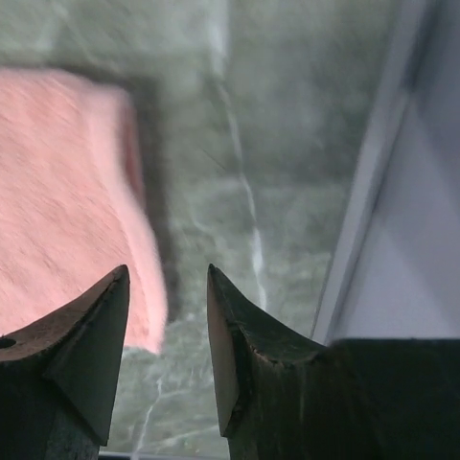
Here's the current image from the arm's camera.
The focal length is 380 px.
- sideways offset of the pink towel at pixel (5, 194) from fingertips: left: 80 mm
- tool tip to the pink towel along axis: 47 mm
